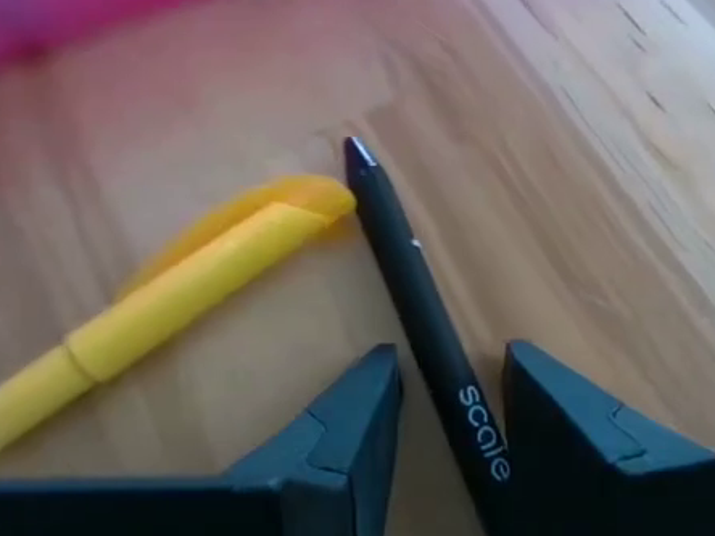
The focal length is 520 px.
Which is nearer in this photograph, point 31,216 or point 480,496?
point 480,496

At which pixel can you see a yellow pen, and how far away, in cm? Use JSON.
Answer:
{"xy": [177, 288], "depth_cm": 9.4}

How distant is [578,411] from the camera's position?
0.069 meters

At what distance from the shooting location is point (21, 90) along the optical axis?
12.2 cm

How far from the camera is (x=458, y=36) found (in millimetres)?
125

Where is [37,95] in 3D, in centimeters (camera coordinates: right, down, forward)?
(-7.1, -3.8, 12.1)

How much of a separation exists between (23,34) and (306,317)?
9.3cm

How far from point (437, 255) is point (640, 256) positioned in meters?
0.042

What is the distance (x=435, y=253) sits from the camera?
0.337 ft

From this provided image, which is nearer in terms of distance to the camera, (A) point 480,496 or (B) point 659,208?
(A) point 480,496

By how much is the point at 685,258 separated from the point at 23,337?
5.24 inches

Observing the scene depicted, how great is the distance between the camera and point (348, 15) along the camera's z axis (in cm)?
12.7

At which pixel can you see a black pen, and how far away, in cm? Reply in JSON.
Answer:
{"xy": [425, 327], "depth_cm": 9.2}

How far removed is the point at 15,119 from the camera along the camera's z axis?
0.119 m

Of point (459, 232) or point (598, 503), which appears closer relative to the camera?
point (598, 503)

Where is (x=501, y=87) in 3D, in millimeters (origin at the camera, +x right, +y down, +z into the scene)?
(32, -40, 115)

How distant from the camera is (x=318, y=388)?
9.5 centimetres

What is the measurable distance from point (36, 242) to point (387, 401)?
0.261 feet

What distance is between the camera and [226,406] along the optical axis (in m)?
0.094
